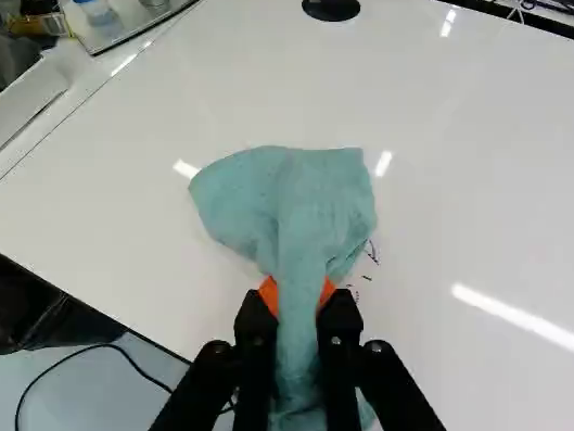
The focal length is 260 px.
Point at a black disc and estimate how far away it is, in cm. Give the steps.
Position in the image: (329, 5)
Opposite edges: (302, 5), (359, 5)
Span in pixels = 359 - 302 = 57 px
Real span ~ 8.8 cm
Depth = focal length * real span / span in pixels = 260 * 8.8 / 57 = 40.1 cm
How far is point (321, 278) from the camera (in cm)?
13.8
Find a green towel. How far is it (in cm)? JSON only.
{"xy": [292, 202], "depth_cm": 16.0}
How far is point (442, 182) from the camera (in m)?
0.256
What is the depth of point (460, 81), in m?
0.319
